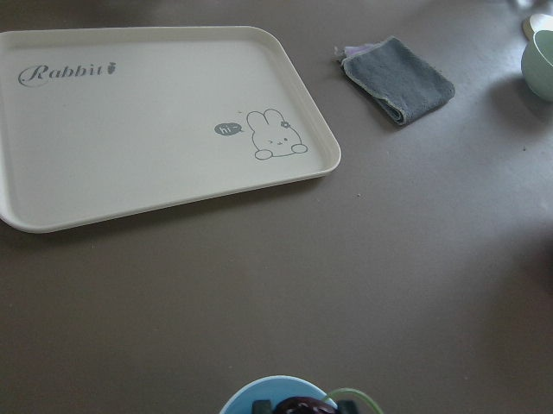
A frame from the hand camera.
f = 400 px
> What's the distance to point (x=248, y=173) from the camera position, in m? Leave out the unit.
0.381
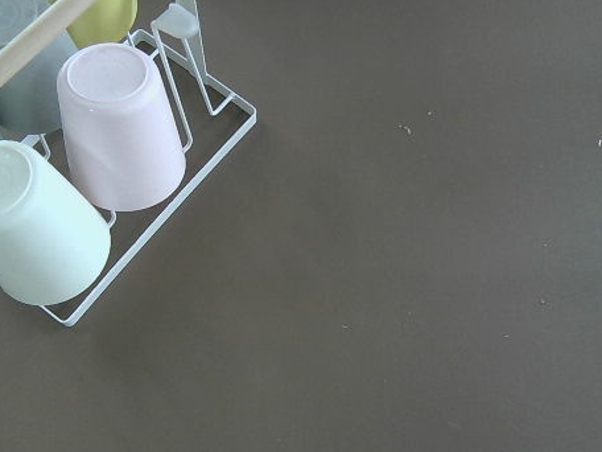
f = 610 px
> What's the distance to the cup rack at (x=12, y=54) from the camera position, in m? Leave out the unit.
0.324
